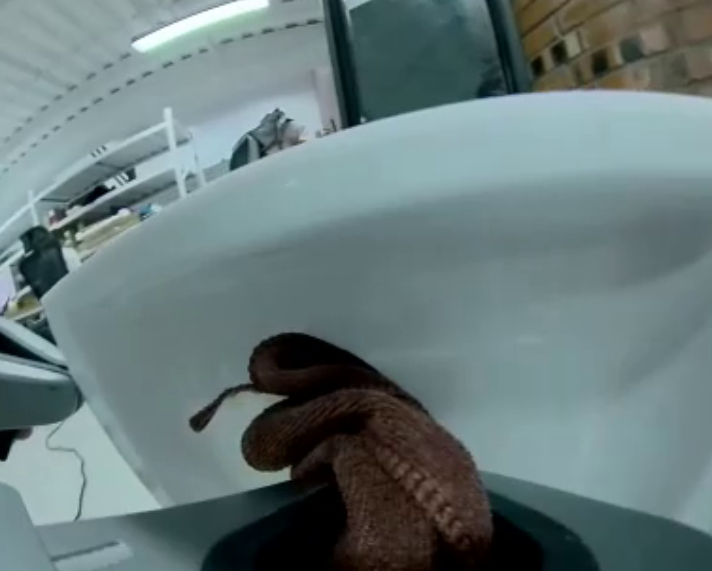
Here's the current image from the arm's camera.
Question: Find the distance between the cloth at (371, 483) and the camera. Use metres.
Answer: 0.067 meters

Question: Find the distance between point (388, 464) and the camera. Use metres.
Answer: 0.067 meters

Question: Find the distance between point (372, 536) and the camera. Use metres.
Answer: 0.056 meters

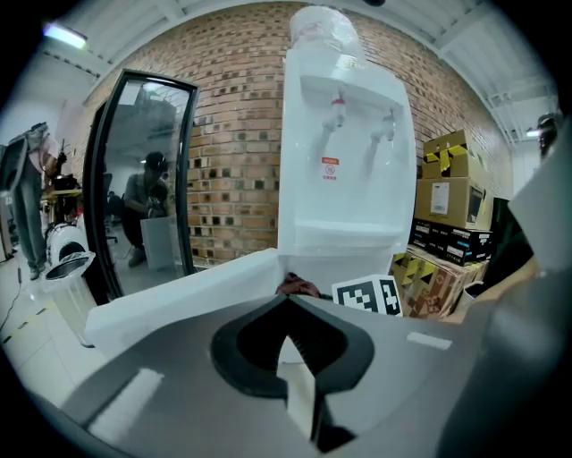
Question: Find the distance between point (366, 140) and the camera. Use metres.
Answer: 0.227 meters

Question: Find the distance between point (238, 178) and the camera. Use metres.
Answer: 0.607 meters

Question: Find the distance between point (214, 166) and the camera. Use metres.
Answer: 0.594 meters

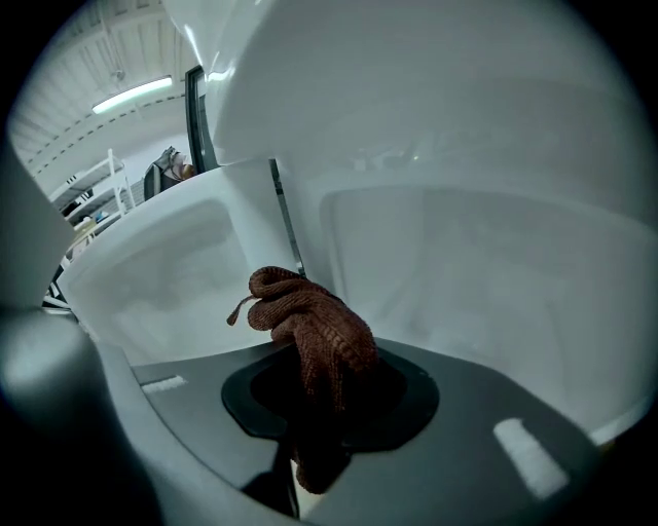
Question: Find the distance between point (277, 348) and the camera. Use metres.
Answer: 0.074 meters

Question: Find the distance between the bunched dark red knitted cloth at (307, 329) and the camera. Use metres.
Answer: 0.079 meters

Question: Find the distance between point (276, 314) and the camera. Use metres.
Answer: 0.095 meters

